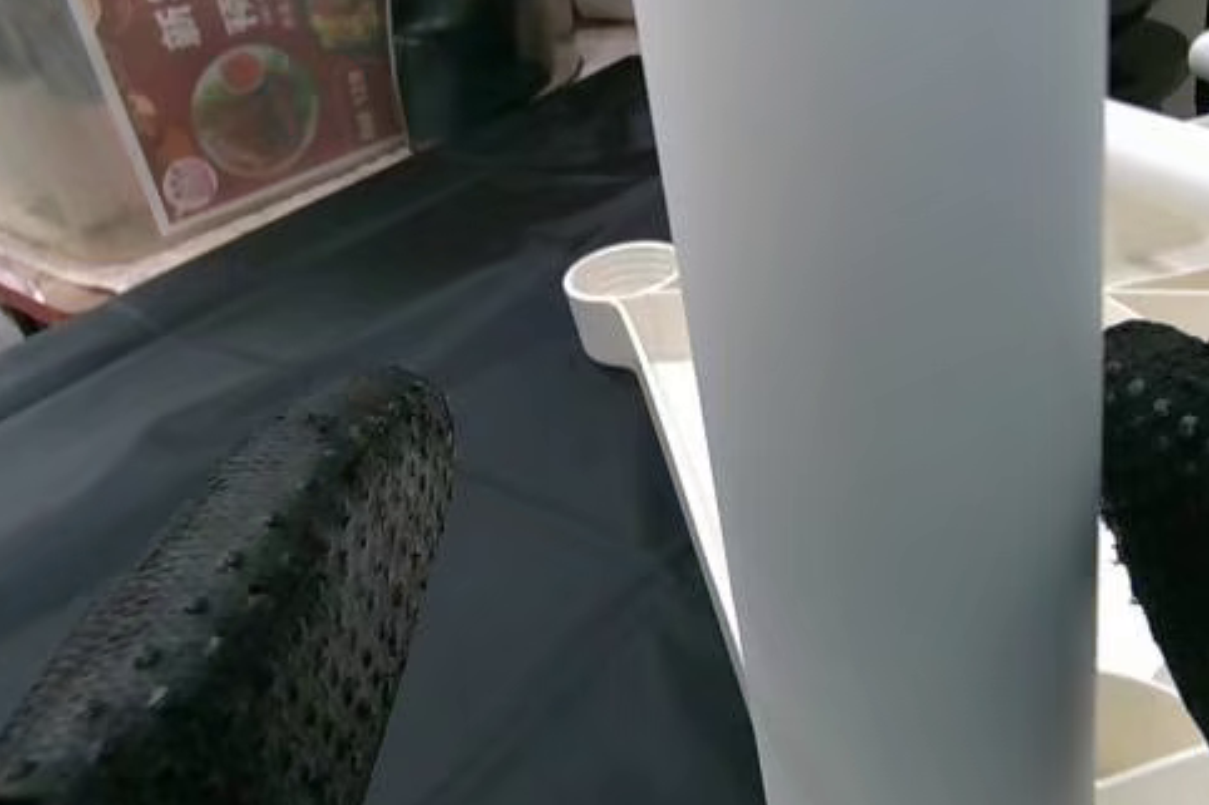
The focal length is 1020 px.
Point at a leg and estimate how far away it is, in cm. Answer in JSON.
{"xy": [866, 272], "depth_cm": 6.8}
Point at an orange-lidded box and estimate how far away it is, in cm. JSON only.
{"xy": [136, 21], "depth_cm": 62.2}
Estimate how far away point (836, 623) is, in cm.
8.1
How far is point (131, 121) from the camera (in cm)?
63.8
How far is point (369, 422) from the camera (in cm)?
8.1
